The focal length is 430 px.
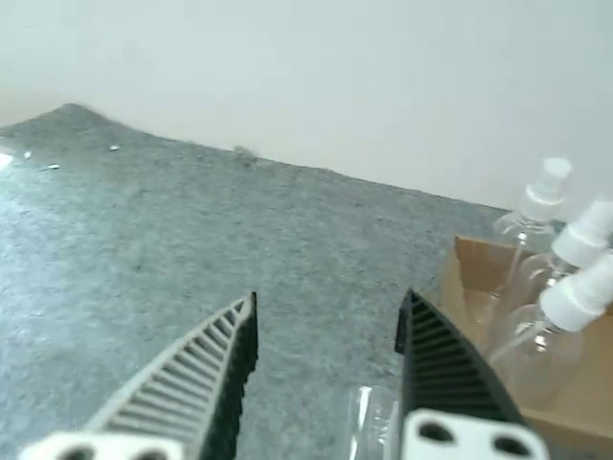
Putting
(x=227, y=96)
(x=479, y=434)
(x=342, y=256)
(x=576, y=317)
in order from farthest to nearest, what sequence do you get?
(x=227, y=96) > (x=342, y=256) > (x=576, y=317) > (x=479, y=434)

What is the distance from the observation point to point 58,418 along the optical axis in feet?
0.814

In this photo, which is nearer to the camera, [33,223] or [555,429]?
[555,429]

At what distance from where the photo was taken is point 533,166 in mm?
465

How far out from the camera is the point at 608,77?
39.2cm

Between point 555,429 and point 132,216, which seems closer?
point 555,429

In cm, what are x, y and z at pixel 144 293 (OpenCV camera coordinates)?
(-12.0, 4.1, 31.9)

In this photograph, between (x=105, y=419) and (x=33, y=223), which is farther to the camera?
(x=33, y=223)

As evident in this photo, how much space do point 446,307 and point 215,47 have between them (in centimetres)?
36.0

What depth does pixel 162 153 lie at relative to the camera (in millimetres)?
457

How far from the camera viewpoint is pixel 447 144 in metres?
0.475

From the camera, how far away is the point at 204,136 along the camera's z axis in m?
0.543

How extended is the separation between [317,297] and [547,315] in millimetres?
153

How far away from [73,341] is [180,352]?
0.746 ft

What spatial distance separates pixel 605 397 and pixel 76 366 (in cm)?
34.1

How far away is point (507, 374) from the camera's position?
10.63 inches

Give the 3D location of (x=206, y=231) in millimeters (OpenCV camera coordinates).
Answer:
(-87, -6, 374)

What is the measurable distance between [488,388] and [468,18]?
1.304 ft

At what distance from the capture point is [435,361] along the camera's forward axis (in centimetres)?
9.4

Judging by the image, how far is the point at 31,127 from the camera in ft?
1.586

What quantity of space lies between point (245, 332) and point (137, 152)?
1.296ft

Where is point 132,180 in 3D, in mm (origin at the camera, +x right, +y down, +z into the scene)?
(-169, -56, 421)

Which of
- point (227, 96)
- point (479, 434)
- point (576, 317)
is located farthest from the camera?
point (227, 96)
